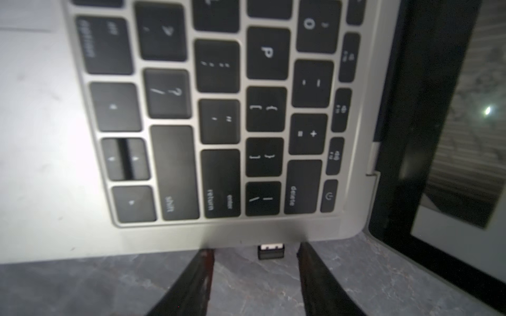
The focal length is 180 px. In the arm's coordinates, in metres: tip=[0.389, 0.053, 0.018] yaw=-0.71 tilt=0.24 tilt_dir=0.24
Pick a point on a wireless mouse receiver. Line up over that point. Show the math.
Wireless mouse receiver: at (270, 251)
Where the gripper would land: (254, 252)
Error right in the image ≈ 0.009 m
Error up in the image ≈ 0.002 m
Image right, in the arm's axes = (cos(yaw), sin(yaw)) = (cos(-0.71), sin(-0.71)) = (0.758, -0.652)
Image up, in the arm's axes = (-sin(yaw), cos(yaw)) = (0.652, 0.758)
Move = error right × image right + error up × image up = 0.009 × (0.758, -0.652) + 0.002 × (0.652, 0.758) = (0.008, -0.004) m
Goal = tip + move = (0.389, 0.053) + (0.008, -0.004) = (0.397, 0.049) m
Length of the move = √(0.008² + (-0.004)²) = 0.009 m
Lined up to begin with (within 0.02 m)? 0.009 < 0.02, so yes
